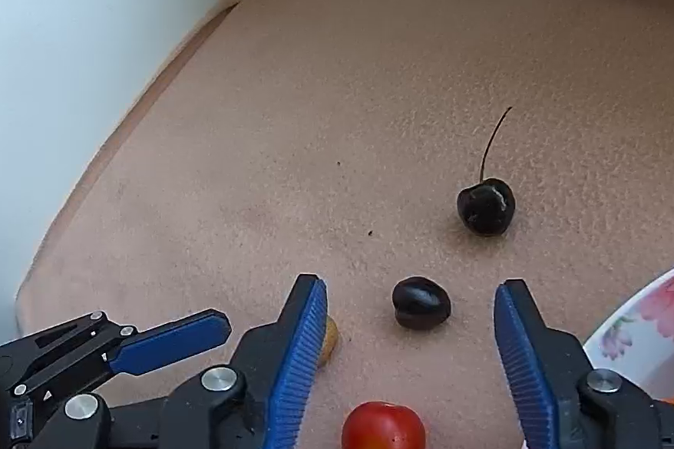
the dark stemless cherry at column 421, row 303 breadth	2.3 cm
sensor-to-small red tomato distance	15.0 cm
